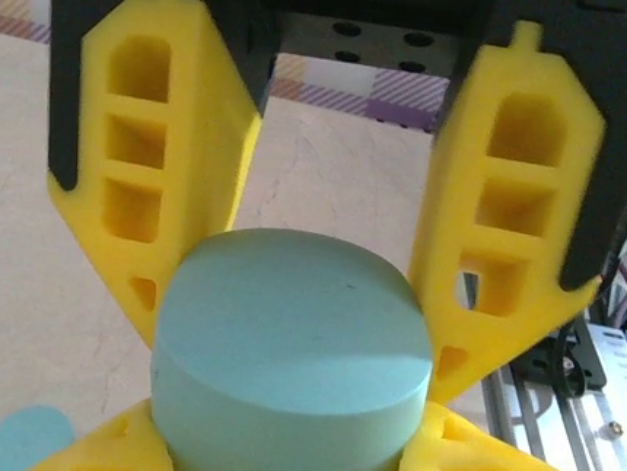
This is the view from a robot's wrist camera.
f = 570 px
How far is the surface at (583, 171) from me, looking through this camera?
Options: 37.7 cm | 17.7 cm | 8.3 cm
8.3 cm
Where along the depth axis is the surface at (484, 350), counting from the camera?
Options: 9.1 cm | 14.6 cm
9.1 cm
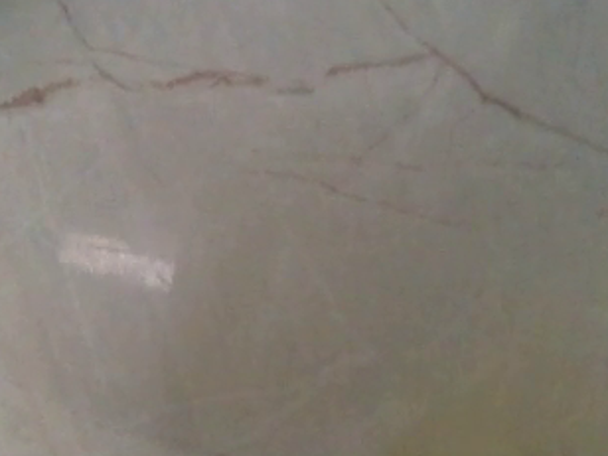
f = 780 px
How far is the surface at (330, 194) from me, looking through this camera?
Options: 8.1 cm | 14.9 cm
8.1 cm
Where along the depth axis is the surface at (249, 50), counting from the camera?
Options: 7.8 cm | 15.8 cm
7.8 cm
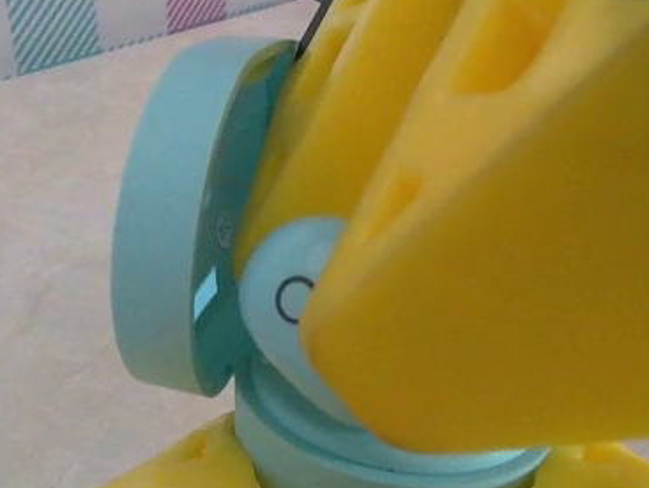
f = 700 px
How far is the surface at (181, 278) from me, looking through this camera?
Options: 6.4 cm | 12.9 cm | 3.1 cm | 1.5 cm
6.4 cm
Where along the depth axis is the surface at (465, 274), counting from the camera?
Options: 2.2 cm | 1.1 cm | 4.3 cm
4.3 cm
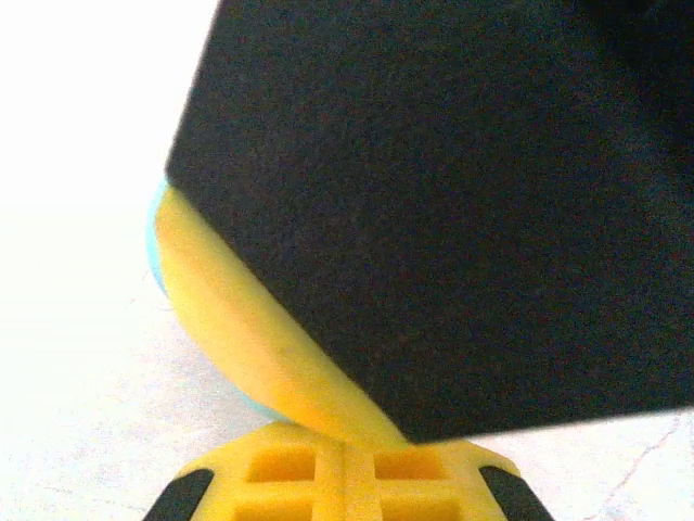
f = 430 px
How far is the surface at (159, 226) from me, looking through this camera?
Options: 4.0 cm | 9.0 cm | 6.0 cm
4.0 cm
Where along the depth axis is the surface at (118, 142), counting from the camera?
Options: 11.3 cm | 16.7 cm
16.7 cm
